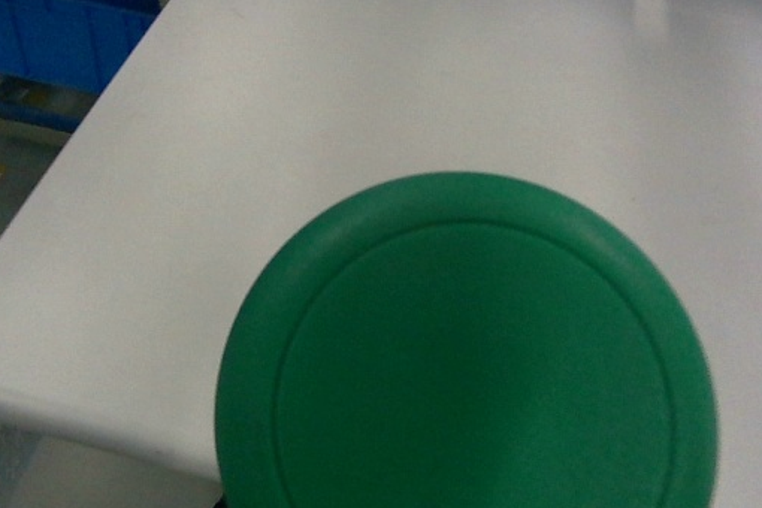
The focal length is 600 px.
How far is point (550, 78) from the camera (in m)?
0.419
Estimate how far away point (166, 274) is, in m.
0.292
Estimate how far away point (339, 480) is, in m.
0.068
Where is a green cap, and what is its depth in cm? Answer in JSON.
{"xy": [466, 393], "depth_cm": 7.1}
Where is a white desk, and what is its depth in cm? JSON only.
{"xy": [371, 72], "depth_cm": 40.2}
